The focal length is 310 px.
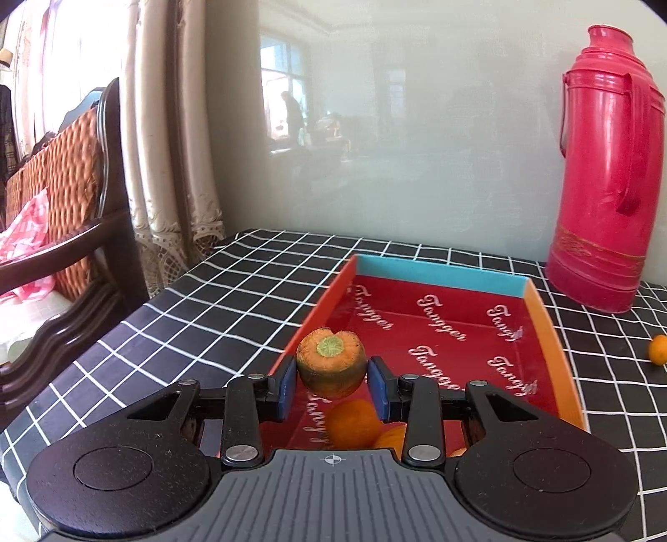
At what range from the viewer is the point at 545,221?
380 millimetres

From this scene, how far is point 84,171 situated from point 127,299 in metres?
0.312

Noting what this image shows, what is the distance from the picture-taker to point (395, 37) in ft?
1.120

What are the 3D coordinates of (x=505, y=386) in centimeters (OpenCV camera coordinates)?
(12.9, 7.4, 19.9)

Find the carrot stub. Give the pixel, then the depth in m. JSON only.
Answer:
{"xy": [332, 362], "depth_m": 0.130}

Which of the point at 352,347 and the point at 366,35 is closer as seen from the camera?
the point at 352,347

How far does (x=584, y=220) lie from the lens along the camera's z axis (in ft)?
0.865

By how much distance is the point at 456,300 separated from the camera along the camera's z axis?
0.869 ft

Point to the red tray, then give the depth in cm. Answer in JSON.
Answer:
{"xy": [546, 334], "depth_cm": 17.6}

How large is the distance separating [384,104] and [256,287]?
0.321m

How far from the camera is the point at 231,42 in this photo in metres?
0.421

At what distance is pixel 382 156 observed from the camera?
438 millimetres

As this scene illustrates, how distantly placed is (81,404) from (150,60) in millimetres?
495

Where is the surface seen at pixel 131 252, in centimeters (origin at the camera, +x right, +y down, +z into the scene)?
(-41.3, -7.2, 53.9)

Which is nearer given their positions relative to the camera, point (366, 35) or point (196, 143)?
point (366, 35)

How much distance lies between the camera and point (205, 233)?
0.517 meters

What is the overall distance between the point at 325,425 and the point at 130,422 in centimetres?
12.2

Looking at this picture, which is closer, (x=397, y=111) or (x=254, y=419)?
(x=254, y=419)

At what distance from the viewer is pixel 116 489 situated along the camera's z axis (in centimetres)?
4.0
